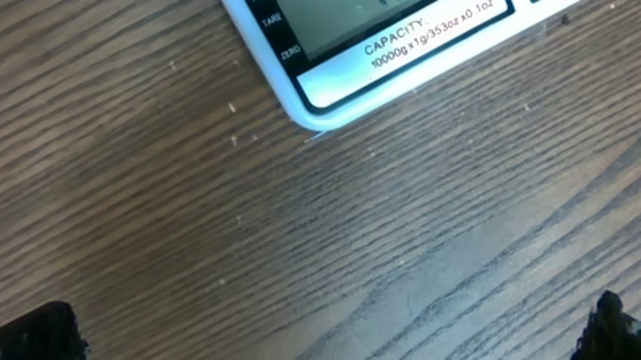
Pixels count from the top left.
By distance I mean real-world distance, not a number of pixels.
[INFO] measured distance pixel (484, 159) to pixel (505, 234): 1 inch
[INFO] pixel (93, 336) to pixel (187, 210) straight line: 2 inches
[INFO] pixel (187, 210) depth from viewpoint: 7 inches
[INFO] pixel (129, 245) depth from viewpoint: 7 inches
[INFO] pixel (505, 234) distance from lens: 7 inches
[INFO] range pixel (510, 287) to pixel (129, 245): 5 inches
[INFO] range to pixel (510, 287): 8 inches
[INFO] pixel (484, 159) camera depth: 7 inches
